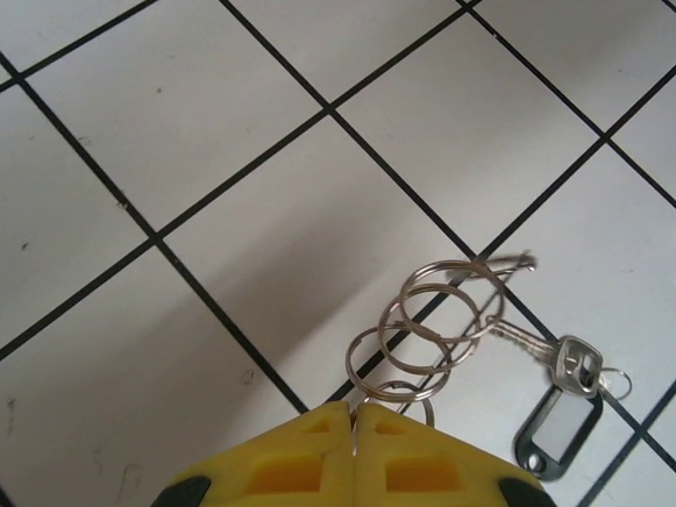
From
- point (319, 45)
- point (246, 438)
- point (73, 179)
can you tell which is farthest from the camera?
point (319, 45)

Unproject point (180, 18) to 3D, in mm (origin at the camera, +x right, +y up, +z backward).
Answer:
(-77, 115, -226)

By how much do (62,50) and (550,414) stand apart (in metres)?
0.273

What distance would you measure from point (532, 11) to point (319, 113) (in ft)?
0.445

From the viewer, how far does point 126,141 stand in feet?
0.677

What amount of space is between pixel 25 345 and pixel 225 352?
77mm

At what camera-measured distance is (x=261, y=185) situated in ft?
0.679

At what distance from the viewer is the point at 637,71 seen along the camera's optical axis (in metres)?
0.246

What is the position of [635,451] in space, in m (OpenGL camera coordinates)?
(0.127, -0.084, -0.191)

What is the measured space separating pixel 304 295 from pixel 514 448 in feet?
0.353

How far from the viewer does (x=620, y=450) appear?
0.190 metres

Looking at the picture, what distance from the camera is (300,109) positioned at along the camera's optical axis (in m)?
0.219

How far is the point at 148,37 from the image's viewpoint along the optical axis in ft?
0.727

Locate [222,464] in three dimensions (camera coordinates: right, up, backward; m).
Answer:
(-0.017, -0.031, -0.068)

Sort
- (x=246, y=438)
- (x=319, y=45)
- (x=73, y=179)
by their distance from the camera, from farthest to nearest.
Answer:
(x=319, y=45) > (x=73, y=179) > (x=246, y=438)

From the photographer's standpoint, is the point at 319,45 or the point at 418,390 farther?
the point at 319,45

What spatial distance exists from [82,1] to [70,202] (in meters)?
0.104

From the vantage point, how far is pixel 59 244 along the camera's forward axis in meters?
0.191

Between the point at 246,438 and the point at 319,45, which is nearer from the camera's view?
the point at 246,438

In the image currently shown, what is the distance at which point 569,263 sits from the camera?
212mm

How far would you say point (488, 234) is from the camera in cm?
21.1

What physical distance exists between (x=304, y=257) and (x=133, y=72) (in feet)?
0.392

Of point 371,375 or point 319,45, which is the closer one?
point 371,375
